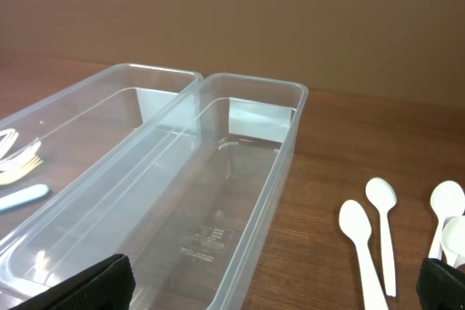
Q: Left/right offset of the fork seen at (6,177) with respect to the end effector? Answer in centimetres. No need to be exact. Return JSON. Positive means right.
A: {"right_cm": -33}
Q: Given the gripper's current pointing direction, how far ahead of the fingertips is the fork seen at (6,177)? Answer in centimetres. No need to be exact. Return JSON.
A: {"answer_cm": 24}
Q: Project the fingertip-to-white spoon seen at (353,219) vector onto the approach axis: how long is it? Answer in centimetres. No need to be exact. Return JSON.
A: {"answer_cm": 20}
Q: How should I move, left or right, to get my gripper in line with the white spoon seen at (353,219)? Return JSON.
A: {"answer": "right"}
